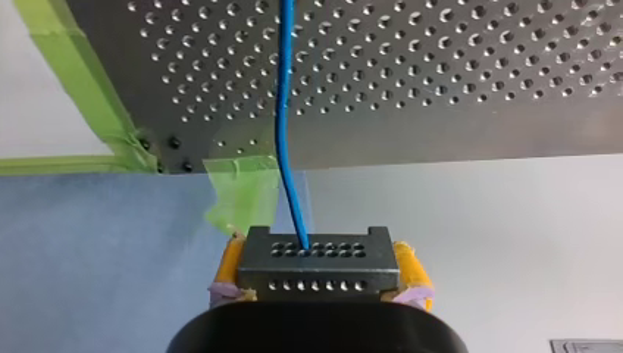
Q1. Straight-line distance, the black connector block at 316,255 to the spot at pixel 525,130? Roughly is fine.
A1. about 291 millimeters

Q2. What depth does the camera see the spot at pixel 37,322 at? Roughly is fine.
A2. about 621 millimeters

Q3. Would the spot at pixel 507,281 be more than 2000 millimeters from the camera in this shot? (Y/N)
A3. N

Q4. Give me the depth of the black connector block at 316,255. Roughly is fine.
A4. about 125 millimeters

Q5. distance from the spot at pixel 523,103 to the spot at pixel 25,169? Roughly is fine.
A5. about 481 millimeters

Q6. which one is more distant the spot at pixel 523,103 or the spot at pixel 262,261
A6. the spot at pixel 523,103

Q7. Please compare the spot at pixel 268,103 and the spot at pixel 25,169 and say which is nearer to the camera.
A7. the spot at pixel 268,103

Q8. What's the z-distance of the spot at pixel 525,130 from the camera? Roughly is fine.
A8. about 353 millimeters

